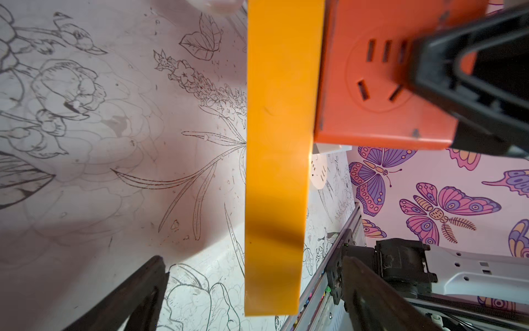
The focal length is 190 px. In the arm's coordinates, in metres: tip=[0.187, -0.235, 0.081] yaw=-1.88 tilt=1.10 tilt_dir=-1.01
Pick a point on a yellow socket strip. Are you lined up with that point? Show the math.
Yellow socket strip: at (285, 24)
Where the gripper would land, going straight down: (256, 266)
Gap right in the image ≈ -0.036 m (measured parallel to the ground, though from here the point appears right of the landing spot)
Gap up in the image ≈ 0.084 m
Image right, in the arm's axes = (cos(yaw), sin(yaw)) = (cos(-1.88), sin(-1.88)) = (-0.304, -0.953)
Image up, in the arm's axes = (-sin(yaw), cos(yaw)) = (0.953, -0.304)
Move = gap right × image right + gap up × image up = -0.036 × (-0.304, -0.953) + 0.084 × (0.953, -0.304) = (0.091, 0.009) m
New position = tip + move = (0.187, -0.235) + (0.091, 0.009) = (0.278, -0.226) m
Distance to move = √(0.091² + 0.009²) = 0.091 m
Lined up (within 0.02 m)? 0.091 ≥ 0.02, so no
